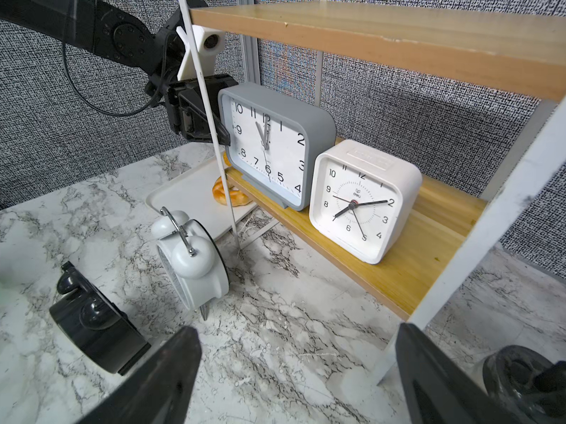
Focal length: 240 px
> To pass between the grey rectangular clock near (282,131) and the small white square clock near (367,184) without going around either, which side of the small white square clock near (367,184) should the fingers skim past, right or left?
Left
> To shift a zoomed-in viewing window from the grey rectangular clock near (282,131) over to the small white square clock near (367,184), would the window move right or left?
Right
